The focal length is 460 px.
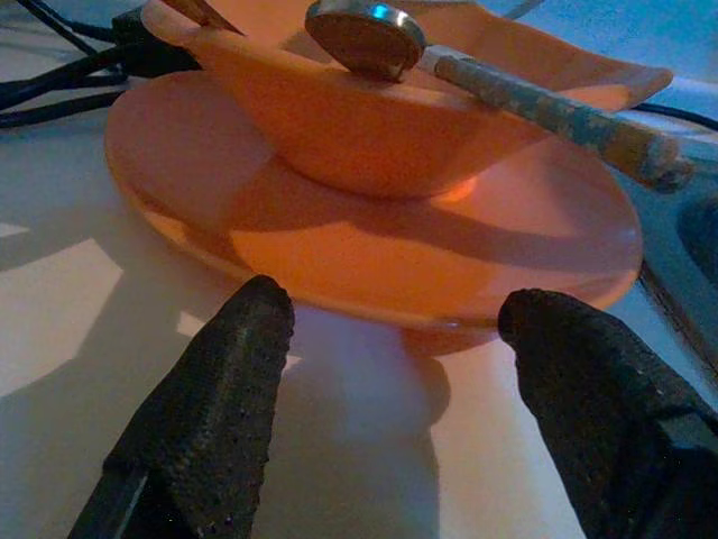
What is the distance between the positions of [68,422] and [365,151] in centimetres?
9.8

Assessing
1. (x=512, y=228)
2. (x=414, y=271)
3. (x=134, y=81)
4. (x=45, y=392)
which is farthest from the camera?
(x=134, y=81)

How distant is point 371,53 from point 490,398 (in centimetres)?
9.1

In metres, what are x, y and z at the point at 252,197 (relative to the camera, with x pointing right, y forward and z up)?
(-0.037, 0.150, 0.023)

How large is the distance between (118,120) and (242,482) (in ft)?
0.47

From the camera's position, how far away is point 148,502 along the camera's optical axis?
0.179ft

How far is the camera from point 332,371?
113 mm

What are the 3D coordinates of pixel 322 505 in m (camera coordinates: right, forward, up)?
(-0.008, 0.089, -0.047)

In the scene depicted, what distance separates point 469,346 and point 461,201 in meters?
0.07

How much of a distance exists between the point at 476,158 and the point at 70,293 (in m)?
0.12

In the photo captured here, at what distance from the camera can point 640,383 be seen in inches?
2.51

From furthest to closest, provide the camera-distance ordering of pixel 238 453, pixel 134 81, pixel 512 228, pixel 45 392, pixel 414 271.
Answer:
pixel 134 81 > pixel 512 228 > pixel 414 271 > pixel 45 392 > pixel 238 453

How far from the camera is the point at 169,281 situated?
125 mm

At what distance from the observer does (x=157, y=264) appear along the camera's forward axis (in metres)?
0.13

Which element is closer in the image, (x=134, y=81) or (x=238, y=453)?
(x=238, y=453)

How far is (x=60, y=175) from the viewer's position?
0.16m

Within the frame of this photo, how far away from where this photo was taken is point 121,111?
16.4cm

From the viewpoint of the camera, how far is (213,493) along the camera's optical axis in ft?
0.20

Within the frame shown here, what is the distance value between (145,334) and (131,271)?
24 mm

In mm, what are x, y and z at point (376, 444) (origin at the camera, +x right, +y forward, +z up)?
(3, 101, -40)

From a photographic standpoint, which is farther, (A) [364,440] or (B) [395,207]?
(B) [395,207]

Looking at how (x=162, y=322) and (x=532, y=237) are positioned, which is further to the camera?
(x=532, y=237)

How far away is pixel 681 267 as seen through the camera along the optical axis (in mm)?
178
